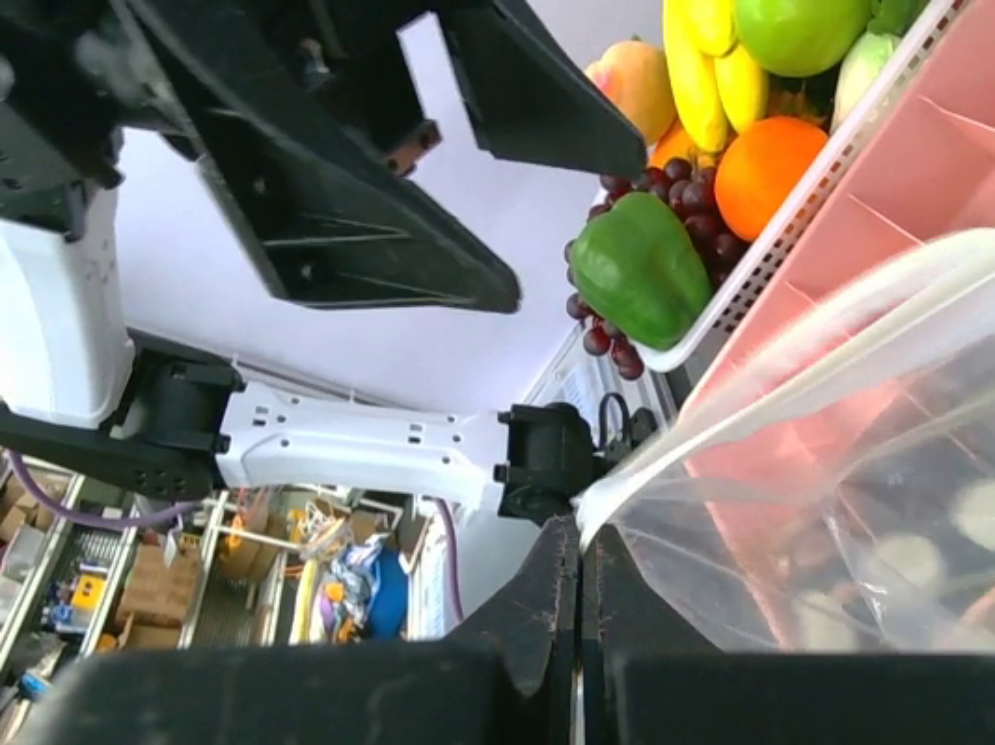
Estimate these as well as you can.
A gripper closing on the green food at pixel (640, 274) needs an opening of about 3 inches.
